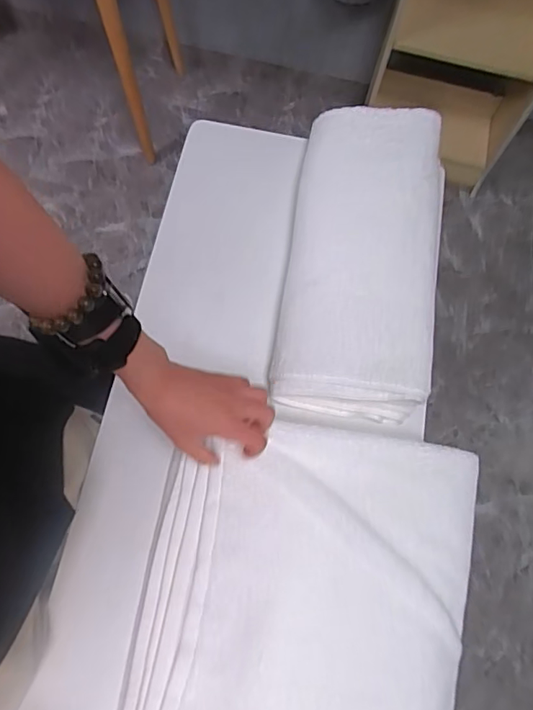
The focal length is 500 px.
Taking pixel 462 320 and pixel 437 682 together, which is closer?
pixel 437 682

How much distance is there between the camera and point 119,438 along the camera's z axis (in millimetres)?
629

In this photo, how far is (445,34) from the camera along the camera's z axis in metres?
1.321

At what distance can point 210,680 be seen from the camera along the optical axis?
50.2 cm

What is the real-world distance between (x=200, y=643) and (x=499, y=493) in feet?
3.592

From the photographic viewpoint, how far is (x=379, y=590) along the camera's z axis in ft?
1.725

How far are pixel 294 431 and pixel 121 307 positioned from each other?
25.5cm

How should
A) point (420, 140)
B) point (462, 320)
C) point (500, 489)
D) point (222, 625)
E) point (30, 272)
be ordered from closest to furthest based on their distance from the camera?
point (30, 272) → point (222, 625) → point (420, 140) → point (500, 489) → point (462, 320)

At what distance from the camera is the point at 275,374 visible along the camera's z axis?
606mm

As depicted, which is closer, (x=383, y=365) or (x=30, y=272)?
(x=30, y=272)

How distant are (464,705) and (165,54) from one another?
2097mm

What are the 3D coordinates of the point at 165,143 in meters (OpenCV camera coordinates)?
(-0.332, -0.693, 1.654)

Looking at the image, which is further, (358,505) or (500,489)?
(500,489)

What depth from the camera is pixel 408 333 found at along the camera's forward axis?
60.2 centimetres

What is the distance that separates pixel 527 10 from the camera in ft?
4.200

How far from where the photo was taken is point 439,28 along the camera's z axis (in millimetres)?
1305

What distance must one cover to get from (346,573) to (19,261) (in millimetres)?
430

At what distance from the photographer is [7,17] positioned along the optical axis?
1.730 meters

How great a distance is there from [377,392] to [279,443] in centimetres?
12.8

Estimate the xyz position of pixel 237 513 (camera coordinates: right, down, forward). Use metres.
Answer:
(-0.032, 0.174, 0.554)

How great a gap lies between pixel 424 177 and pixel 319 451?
379mm

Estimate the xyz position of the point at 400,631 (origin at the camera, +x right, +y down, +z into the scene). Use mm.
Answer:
(139, 288, 525)

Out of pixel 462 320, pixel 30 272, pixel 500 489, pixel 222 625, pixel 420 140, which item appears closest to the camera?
pixel 30 272
